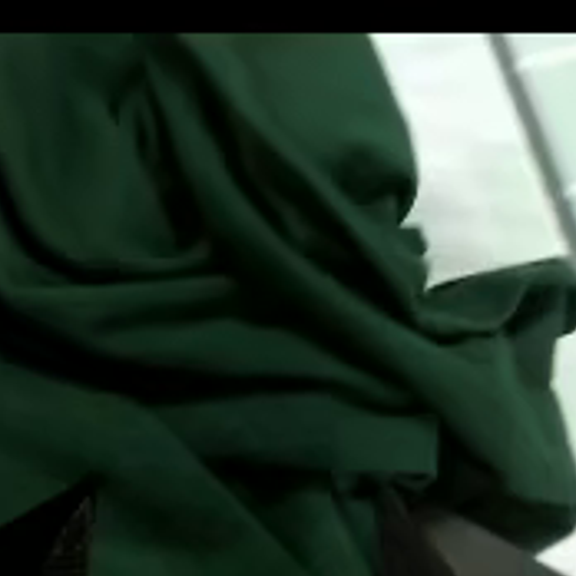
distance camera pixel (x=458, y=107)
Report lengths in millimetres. roughly 288 millimetres
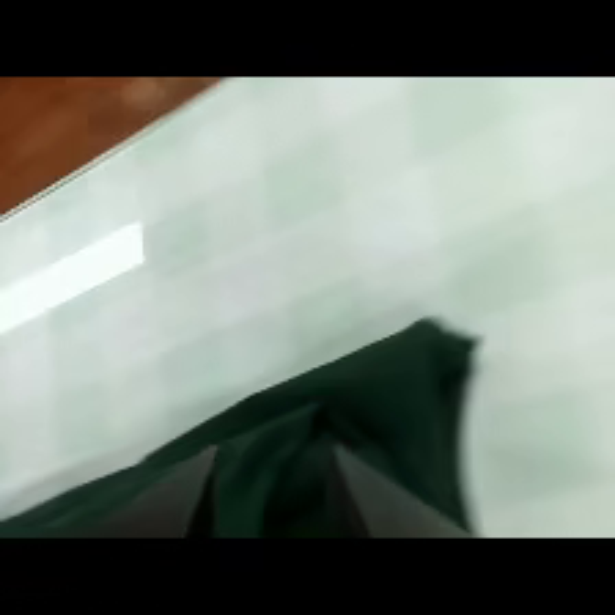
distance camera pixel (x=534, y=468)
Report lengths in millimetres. roughly 246 millimetres
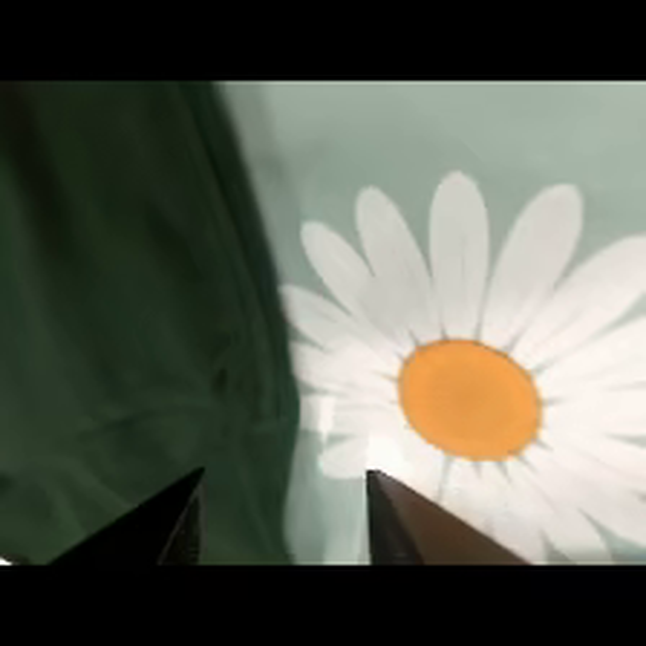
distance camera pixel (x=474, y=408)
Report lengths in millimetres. roughly 189 millimetres
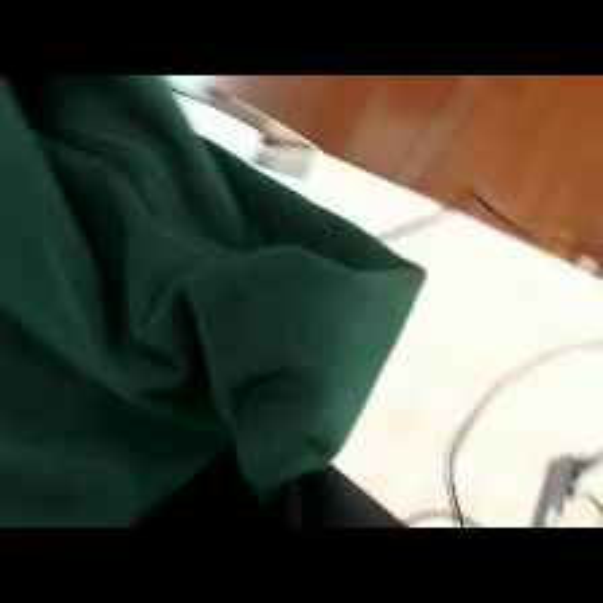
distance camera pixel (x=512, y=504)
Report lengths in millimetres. roughly 587 millimetres
